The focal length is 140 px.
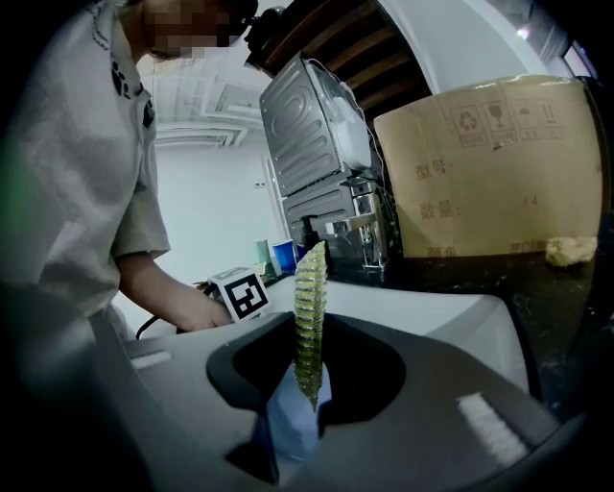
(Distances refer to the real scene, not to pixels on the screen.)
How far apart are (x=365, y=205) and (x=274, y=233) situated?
2.374 metres

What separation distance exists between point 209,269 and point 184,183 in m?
1.275

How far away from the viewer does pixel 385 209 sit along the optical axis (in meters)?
0.792

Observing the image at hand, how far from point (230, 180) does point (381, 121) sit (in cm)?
240.2

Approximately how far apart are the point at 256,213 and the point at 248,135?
4.727 feet

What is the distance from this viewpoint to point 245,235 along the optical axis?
2165 mm

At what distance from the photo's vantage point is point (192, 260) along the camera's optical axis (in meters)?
1.636

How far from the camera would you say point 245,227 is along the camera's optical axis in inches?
85.55

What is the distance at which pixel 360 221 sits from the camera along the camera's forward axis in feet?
0.669

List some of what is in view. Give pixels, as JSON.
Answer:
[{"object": "cardboard box", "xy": [490, 162]}, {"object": "scrubber", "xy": [309, 307]}]

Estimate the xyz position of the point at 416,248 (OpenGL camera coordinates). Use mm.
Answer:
(226, -14, -267)

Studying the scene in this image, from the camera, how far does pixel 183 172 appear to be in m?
1.557

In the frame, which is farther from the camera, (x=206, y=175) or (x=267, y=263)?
(x=206, y=175)

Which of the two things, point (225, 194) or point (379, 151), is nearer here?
point (379, 151)

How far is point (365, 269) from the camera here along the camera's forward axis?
11.48 inches

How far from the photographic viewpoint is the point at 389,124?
21.1 cm

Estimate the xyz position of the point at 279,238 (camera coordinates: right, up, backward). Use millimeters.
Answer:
(-543, 52, -2576)

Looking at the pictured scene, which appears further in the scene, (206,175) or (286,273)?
(206,175)
